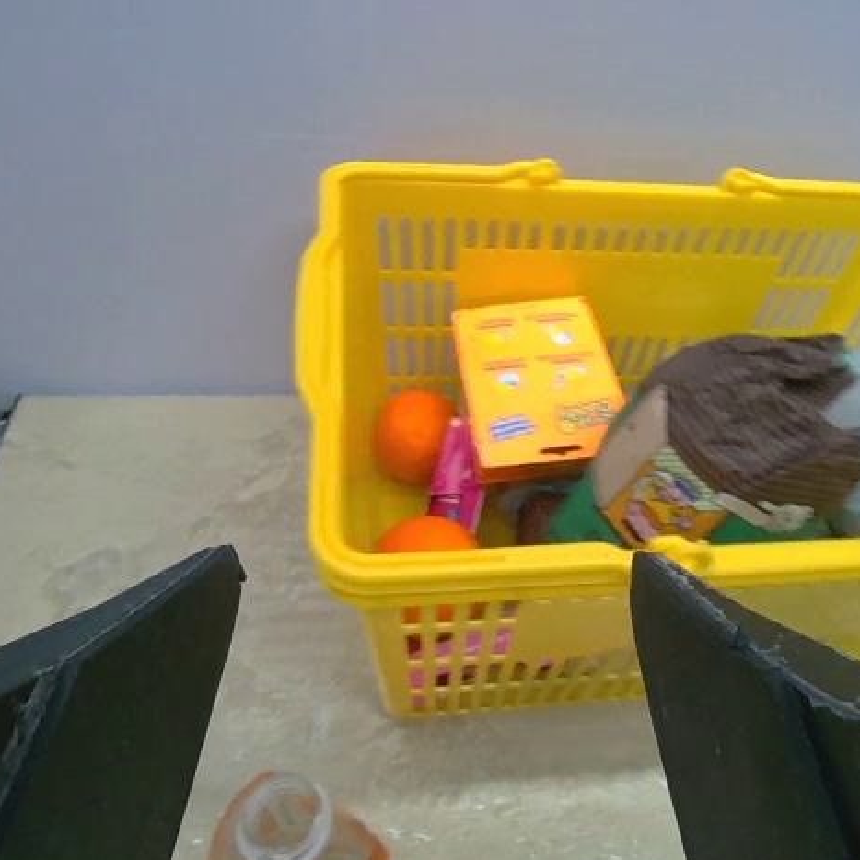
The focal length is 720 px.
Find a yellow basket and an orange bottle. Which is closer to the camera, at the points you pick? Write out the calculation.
Yellow basket: at (768, 256), depth: about 55.1 cm
Orange bottle: at (282, 833), depth: about 23.6 cm
Depths: 23.6 < 55.1
Closer: orange bottle
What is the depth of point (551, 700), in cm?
46.8
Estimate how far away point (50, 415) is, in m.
0.61
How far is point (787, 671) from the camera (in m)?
0.09
